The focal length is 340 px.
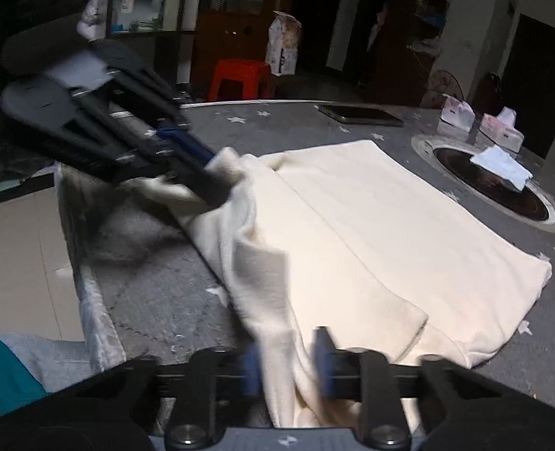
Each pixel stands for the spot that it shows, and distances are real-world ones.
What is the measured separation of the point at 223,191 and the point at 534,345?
26.2 centimetres

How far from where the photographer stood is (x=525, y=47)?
10.816ft

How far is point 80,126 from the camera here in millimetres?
150

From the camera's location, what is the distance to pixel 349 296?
198 millimetres

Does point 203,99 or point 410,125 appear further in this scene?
point 203,99

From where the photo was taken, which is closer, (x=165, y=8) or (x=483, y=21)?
(x=165, y=8)

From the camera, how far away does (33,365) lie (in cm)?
19.4

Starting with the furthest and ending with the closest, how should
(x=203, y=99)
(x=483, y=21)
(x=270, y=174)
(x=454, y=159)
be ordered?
(x=483, y=21), (x=203, y=99), (x=454, y=159), (x=270, y=174)

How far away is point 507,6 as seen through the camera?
9.958 feet

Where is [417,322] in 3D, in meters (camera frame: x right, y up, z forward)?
(0.081, -0.055, 0.180)

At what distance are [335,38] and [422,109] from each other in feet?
14.983

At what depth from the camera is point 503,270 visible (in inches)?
10.34

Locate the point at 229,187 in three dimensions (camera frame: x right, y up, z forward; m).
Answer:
(-0.030, 0.024, 0.209)

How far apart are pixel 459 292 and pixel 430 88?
4.444m

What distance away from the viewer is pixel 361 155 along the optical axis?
40.5 cm

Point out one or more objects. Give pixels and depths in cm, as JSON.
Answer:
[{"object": "red stool", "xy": [236, 76], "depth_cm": 198.7}, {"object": "garment", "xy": [379, 228], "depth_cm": 28.2}]

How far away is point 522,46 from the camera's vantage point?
10.946ft

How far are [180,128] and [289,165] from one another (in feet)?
0.522
